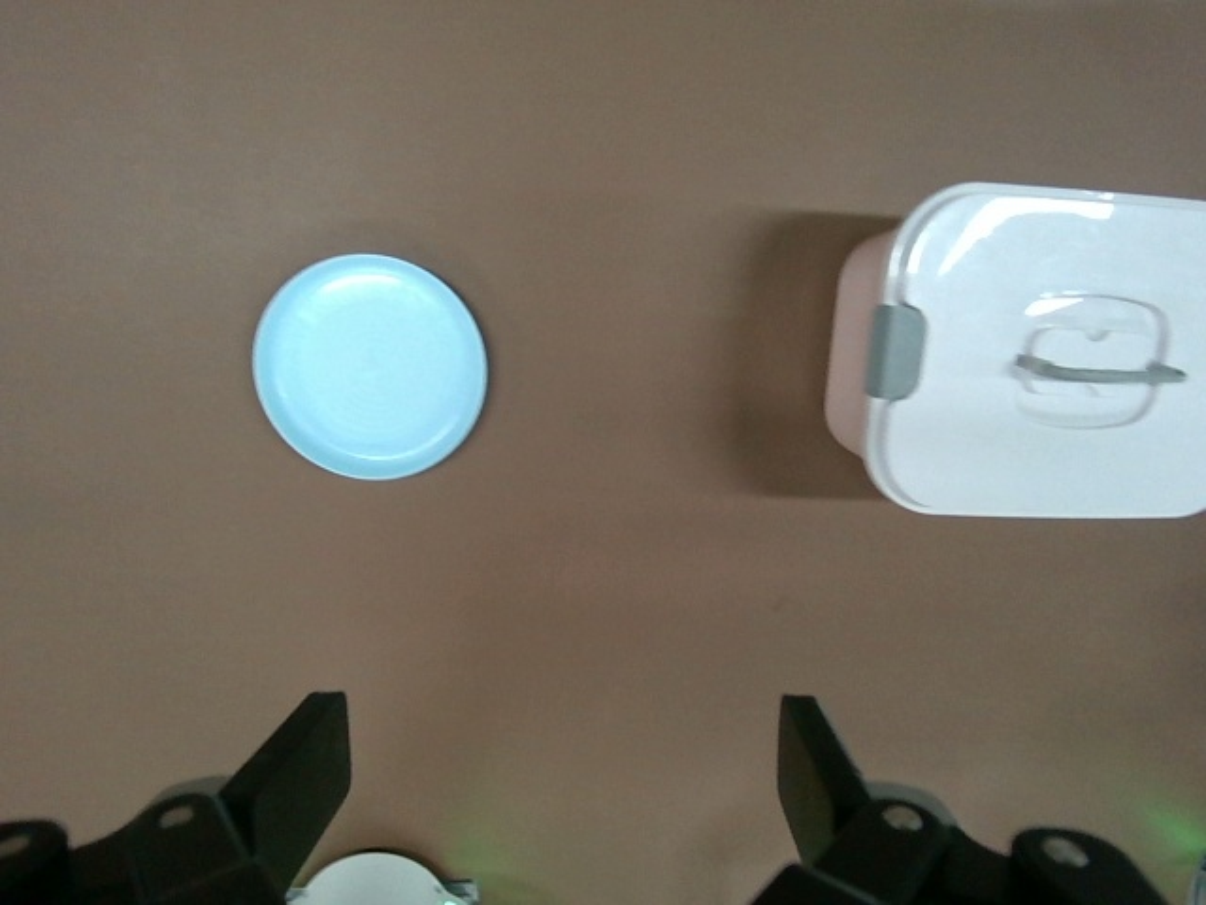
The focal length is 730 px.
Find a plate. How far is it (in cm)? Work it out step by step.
Location: (372, 368)
Edges: (253, 367), (487, 367)
Size in pixels = 487 − 253 = 234 px
Physical size ≈ 18.9 cm
Depth = focal length × physical size ÷ size in pixels = 730 × 18.9 ÷ 234 = 59.0 cm
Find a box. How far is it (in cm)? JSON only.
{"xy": [1035, 361], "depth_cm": 53.1}
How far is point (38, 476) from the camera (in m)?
0.603
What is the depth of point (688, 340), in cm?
64.9
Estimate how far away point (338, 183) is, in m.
0.585
